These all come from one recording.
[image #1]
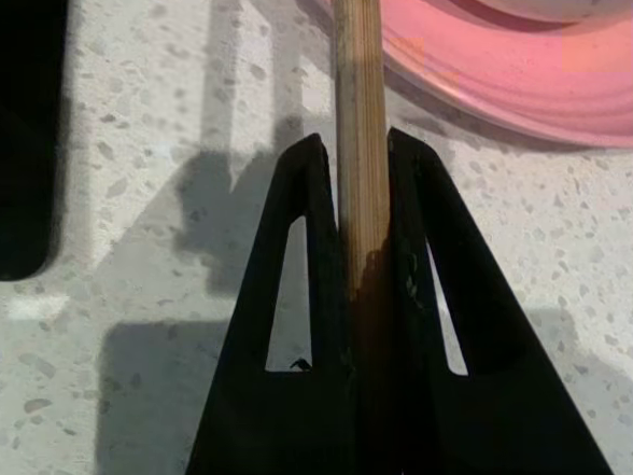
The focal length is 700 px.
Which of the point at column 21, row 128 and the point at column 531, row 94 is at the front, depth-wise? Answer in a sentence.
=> The point at column 21, row 128 sits closer.
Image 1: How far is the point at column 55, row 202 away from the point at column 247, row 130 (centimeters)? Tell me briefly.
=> Around 4.8 cm.
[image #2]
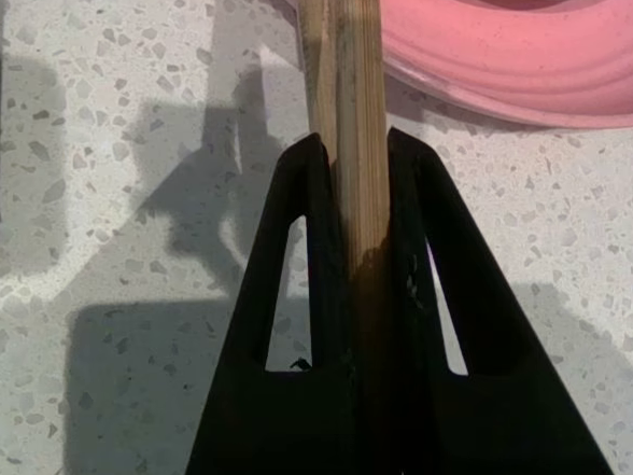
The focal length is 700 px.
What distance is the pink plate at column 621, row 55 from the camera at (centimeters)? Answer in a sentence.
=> I'd say 18.7 cm.
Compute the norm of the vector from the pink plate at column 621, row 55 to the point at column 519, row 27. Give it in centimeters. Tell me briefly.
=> Best guess: 2.9 cm.
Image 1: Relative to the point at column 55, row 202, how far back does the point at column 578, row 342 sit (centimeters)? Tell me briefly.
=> Around 3.4 cm, I think.
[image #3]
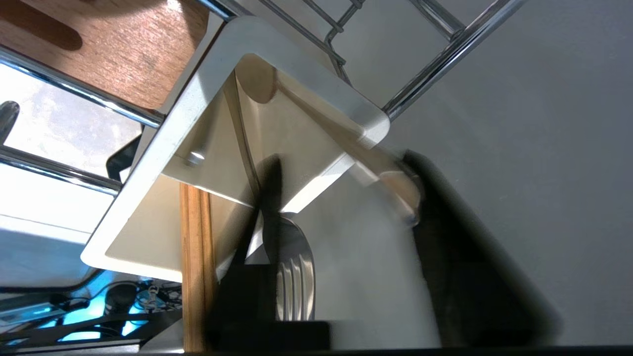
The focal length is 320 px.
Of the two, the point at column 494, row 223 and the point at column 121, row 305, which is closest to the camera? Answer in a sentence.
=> The nearer one is the point at column 494, row 223.
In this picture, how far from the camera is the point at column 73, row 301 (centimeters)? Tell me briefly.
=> Estimated at 120.1 cm.
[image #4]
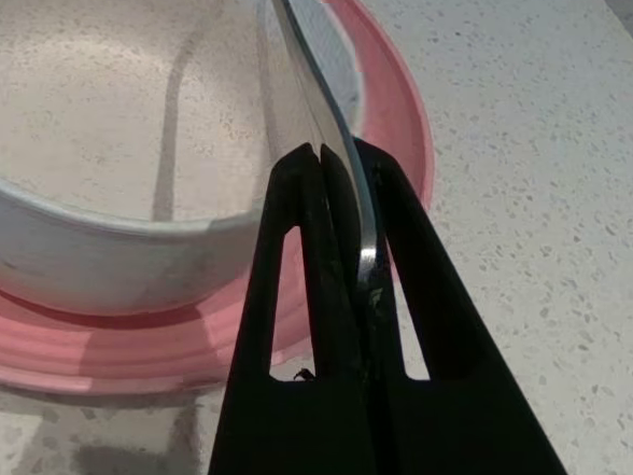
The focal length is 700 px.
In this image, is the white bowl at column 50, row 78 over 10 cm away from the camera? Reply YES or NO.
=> YES
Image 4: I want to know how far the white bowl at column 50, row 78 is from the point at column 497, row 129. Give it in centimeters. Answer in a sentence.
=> I get 17.7 cm.
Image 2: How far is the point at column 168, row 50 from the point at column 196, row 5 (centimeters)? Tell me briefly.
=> About 1.3 cm, straight-line.
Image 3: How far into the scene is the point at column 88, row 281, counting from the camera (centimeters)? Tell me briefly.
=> Estimated at 115.0 cm.
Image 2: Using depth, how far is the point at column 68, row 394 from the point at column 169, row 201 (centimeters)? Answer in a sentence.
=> It comes to 4.5 cm.
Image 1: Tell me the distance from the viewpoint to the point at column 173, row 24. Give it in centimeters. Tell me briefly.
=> About 16.9 cm from the camera.
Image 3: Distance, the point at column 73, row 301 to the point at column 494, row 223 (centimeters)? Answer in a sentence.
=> It's about 143.5 cm.
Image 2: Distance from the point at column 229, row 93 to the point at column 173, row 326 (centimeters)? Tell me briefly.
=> Estimated: 5.4 cm.
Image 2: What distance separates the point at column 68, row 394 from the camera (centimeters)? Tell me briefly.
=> Roughly 14.1 cm.
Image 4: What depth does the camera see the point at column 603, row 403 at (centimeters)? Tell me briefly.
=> Roughly 22.8 cm.
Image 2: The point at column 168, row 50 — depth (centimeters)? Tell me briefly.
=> Maybe 15.6 cm.
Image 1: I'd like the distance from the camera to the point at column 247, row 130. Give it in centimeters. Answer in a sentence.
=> It's 17.0 cm away.
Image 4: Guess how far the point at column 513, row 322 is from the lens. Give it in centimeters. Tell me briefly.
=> 23.2 cm or so.
